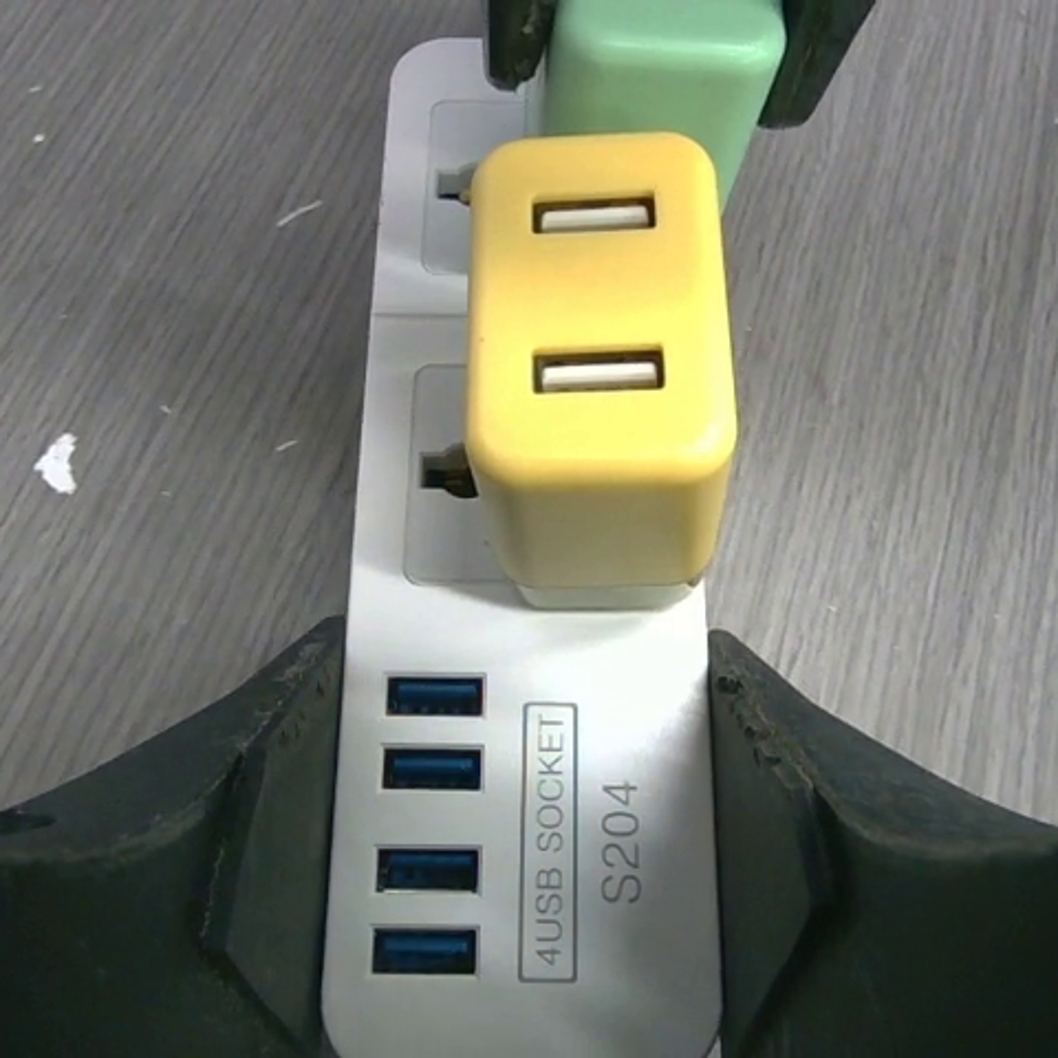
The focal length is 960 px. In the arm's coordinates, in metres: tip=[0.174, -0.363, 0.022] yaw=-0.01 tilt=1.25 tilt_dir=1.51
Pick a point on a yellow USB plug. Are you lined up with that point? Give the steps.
Yellow USB plug: pixel (598, 331)
Going straight down, the gripper lands at: (521, 649)
Error right in the image ≈ -0.001 m
Error up in the image ≈ 0.013 m
Image right, in the arm's axes = (cos(yaw), sin(yaw)) = (cos(-0.01), sin(-0.01)) = (1.000, -0.010)
Image up, in the arm's axes = (-sin(yaw), cos(yaw)) = (0.010, 1.000)
Move = error right × image right + error up × image up = -0.001 × (1.000, -0.010) + 0.013 × (0.010, 1.000) = (-0.001, 0.013) m
Target = tip + move = (0.174, -0.363) + (-0.001, 0.013) = (0.173, -0.350) m
Length of the move = √((-0.001)² + 0.013²) = 0.013 m
Lined up (within 0.02 m)? 0.013 < 0.02, so yes
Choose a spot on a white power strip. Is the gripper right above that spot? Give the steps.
White power strip: pixel (521, 931)
Going straight down, the gripper lands at: (521, 649)
Error right in the image ≈ -0.003 m
Error up in the image ≈ -0.041 m
Image right, in the arm's axes = (cos(yaw), sin(yaw)) = (cos(-0.01), sin(-0.01)) = (1.000, -0.010)
Image up, in the arm's axes = (-sin(yaw), cos(yaw)) = (0.010, 1.000)
Move = error right × image right + error up × image up = -0.003 × (1.000, -0.010) + (-0.041) × (0.010, 1.000) = (-0.003, -0.041) m
Target = tip + move = (0.174, -0.363) + (-0.003, -0.041) = (0.171, -0.404) m
Length of the move = √((-0.003)² + (-0.041)²) = 0.041 m
Lined up (within 0.02 m)? 0.041 ≥ 0.02, so no
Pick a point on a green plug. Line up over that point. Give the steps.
Green plug: pixel (657, 65)
Going straight down, the gripper lands at: (521, 649)
Error right in the image ≈ 0.006 m
Error up in the image ≈ 0.045 m
Image right, in the arm's axes = (cos(yaw), sin(yaw)) = (cos(-0.01), sin(-0.01)) = (1.000, -0.010)
Image up, in the arm's axes = (-sin(yaw), cos(yaw)) = (0.010, 1.000)
Move = error right × image right + error up × image up = 0.006 × (1.000, -0.010) + 0.045 × (0.010, 1.000) = (0.006, 0.045) m
Target = tip + move = (0.174, -0.363) + (0.006, 0.045) = (0.180, -0.318) m
Length of the move = √(0.006² + 0.045²) = 0.045 m
Lined up before the move (within 0.02 m)? 0.045 ≥ 0.02, so no
